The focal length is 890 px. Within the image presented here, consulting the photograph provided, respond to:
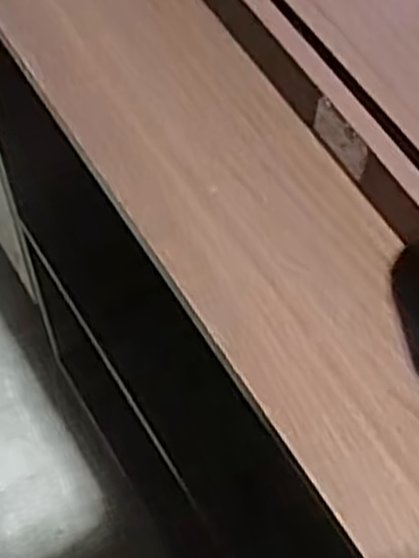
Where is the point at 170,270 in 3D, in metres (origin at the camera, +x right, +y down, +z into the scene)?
(-0.026, -0.006, 0.625)

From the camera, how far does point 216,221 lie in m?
0.649

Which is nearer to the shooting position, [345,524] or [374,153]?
[345,524]

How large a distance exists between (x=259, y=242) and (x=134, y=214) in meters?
0.091

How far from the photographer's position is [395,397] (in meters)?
0.575

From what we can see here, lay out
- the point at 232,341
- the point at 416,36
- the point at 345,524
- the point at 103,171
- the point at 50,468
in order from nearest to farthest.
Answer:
the point at 345,524 → the point at 232,341 → the point at 103,171 → the point at 416,36 → the point at 50,468

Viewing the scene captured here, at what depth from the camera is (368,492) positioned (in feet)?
1.782

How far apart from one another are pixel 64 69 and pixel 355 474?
38.9cm

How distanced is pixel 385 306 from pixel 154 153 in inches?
8.21

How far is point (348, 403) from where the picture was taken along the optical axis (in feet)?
1.885

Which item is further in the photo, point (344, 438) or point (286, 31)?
point (286, 31)

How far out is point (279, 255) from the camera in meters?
0.637

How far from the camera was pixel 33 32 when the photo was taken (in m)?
0.736

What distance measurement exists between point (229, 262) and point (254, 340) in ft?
0.214

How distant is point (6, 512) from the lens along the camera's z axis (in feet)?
4.788

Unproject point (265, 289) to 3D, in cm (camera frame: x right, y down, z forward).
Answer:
(3.9, 0.8, 62.0)

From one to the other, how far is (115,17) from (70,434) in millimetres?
906

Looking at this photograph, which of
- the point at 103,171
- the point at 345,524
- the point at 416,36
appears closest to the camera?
the point at 345,524

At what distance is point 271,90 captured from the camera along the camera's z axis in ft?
2.351

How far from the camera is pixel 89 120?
2.266 feet

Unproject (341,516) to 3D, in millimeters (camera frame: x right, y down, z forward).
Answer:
(80, 145, 534)

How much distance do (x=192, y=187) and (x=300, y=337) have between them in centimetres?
14.5

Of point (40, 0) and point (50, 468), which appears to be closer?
point (40, 0)
